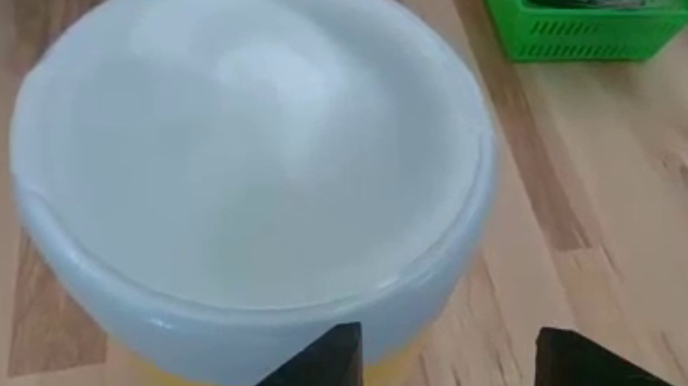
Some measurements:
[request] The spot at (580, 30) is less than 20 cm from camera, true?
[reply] No
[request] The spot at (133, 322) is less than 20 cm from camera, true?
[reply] Yes
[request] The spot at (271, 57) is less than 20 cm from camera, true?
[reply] Yes
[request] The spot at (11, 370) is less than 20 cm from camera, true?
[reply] No
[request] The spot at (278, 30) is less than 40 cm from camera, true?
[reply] Yes
